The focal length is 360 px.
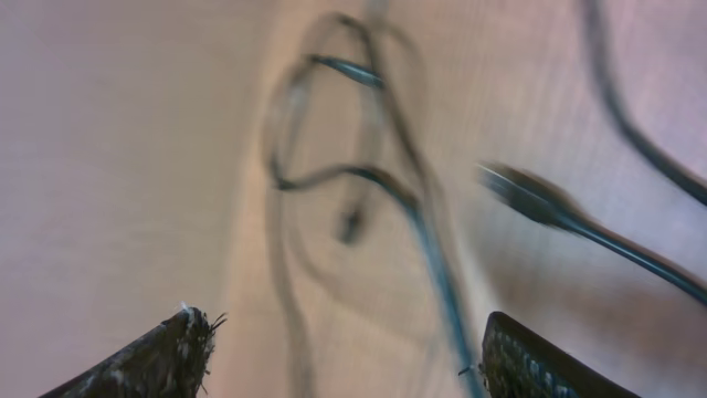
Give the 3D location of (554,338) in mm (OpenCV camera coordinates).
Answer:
(88, 61, 153)

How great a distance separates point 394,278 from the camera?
0.717ft

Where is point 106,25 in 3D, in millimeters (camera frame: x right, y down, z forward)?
(-191, -135, 278)

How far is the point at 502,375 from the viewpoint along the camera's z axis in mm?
86

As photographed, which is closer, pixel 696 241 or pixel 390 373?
pixel 696 241

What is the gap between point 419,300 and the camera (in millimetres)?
205

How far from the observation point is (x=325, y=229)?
0.27 metres

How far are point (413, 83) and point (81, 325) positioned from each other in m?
0.35

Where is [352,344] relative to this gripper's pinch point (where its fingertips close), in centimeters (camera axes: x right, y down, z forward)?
(0.2, 6.3, 14.5)

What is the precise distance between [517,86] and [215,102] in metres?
0.28

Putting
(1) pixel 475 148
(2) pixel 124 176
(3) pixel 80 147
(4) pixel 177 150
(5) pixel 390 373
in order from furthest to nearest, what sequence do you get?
(4) pixel 177 150
(2) pixel 124 176
(3) pixel 80 147
(5) pixel 390 373
(1) pixel 475 148

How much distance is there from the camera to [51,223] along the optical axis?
286 millimetres

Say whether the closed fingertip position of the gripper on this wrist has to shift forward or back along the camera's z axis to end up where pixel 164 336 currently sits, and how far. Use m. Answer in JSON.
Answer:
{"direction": "back", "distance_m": 0.021}

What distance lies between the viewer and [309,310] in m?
0.28

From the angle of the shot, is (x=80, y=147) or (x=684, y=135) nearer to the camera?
(x=684, y=135)

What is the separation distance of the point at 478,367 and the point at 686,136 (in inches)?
5.13

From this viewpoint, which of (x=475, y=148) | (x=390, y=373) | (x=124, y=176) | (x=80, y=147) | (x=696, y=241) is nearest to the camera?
(x=696, y=241)

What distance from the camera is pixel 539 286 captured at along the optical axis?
6.27 inches

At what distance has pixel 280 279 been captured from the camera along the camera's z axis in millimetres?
308

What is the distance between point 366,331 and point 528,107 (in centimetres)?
16.2

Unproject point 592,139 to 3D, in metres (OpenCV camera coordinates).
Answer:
(0.101, -0.024, 0.149)

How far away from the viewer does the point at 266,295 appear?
32.2 centimetres

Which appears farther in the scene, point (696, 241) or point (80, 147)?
point (80, 147)

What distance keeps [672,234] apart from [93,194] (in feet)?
1.23

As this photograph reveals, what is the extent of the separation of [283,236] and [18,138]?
207mm

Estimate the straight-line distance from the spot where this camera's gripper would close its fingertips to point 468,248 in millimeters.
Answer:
110

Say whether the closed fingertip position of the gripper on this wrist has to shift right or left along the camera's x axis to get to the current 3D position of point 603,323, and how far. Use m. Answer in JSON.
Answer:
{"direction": "right", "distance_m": 0.101}
